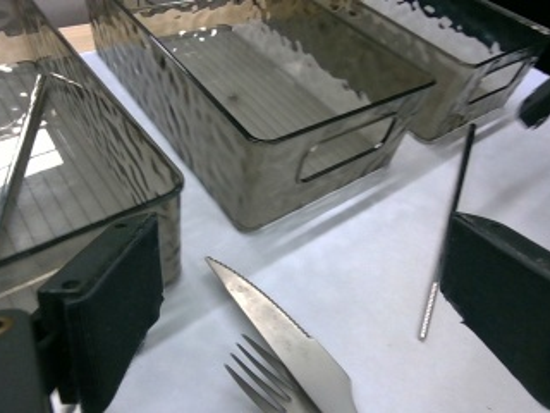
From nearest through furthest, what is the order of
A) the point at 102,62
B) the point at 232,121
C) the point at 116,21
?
the point at 232,121 < the point at 116,21 < the point at 102,62

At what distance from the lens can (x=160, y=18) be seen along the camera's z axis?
0.37 m

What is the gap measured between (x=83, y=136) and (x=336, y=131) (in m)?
0.18

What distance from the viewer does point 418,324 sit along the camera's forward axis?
0.22 meters

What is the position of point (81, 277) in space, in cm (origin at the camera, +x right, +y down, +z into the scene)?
(-3.5, 1.3, 6.6)

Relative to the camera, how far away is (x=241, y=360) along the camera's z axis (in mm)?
187

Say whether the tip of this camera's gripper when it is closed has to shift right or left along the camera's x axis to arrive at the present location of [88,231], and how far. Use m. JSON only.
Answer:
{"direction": "left", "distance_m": 0.072}

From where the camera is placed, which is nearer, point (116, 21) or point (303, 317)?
point (303, 317)

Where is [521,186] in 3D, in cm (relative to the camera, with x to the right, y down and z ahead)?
(21.0, -1.7, 31.6)

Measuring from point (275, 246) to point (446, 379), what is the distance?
118mm

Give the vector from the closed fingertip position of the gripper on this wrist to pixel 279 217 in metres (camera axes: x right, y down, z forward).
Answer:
(-0.006, 0.000, 0.134)

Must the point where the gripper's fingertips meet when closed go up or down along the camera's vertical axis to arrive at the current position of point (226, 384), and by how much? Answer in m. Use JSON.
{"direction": "down", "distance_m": 0.078}

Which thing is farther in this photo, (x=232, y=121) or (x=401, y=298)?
(x=401, y=298)

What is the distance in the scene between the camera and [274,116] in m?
0.32

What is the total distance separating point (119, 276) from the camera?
0.07m

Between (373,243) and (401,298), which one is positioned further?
(373,243)

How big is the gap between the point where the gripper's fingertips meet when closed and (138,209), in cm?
6.6

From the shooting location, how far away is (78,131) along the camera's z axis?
0.27 m

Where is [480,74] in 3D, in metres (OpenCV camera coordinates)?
(0.163, -0.104, 0.294)

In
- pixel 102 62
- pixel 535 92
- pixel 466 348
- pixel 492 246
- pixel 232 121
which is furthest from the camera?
pixel 102 62

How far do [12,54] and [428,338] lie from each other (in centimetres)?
38.0

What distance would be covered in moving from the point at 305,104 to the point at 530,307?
0.29m

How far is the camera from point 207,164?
0.776 ft

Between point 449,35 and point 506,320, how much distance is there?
435 millimetres

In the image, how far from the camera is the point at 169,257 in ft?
0.61

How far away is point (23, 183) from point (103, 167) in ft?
0.16

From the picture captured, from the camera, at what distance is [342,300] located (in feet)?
0.72
